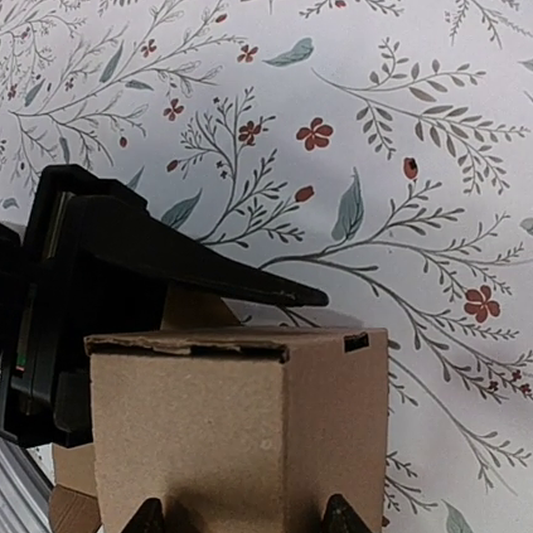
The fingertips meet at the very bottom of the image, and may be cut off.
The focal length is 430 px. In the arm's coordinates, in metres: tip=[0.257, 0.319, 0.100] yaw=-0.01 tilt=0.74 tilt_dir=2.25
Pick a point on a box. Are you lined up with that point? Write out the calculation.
Box: pixel (240, 426)
Going straight down, the gripper lands at: (242, 516)
Error right in the picture ≈ 0.007 m
Error up in the picture ≈ 0.025 m
Picture right, in the arm's axes = (cos(yaw), sin(yaw)) = (cos(-0.01), sin(-0.01)) = (1.000, -0.010)
Picture up, in the arm's axes = (-sin(yaw), cos(yaw)) = (0.010, 1.000)
Move = error right × picture right + error up × picture up = 0.007 × (1.000, -0.010) + 0.025 × (0.010, 1.000) = (0.007, 0.025) m
New position = tip + move = (0.257, 0.319) + (0.007, 0.025) = (0.264, 0.344) m
Distance to move = √(0.007² + 0.025²) = 0.026 m
Lined up (within 0.02 m)? 0.026 ≥ 0.02, so no
